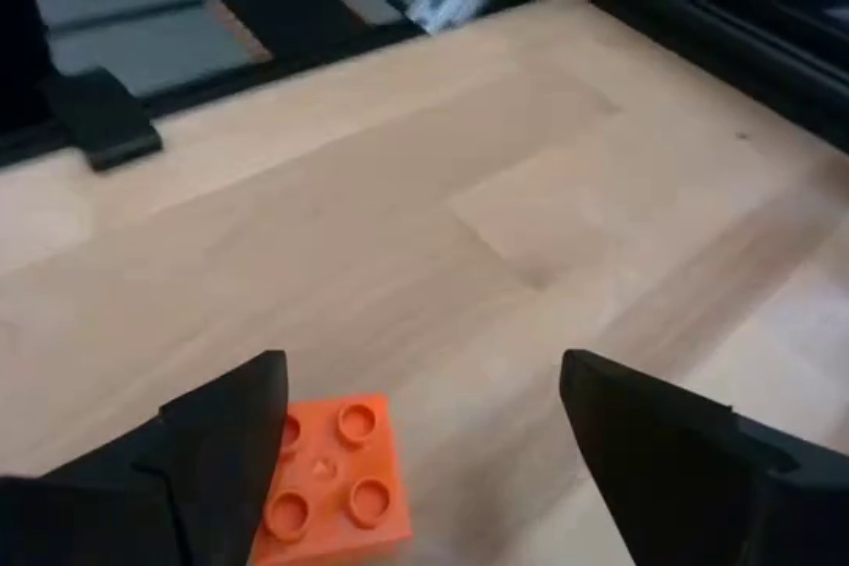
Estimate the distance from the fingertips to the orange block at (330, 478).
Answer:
Around 1.2 inches, I'd say.
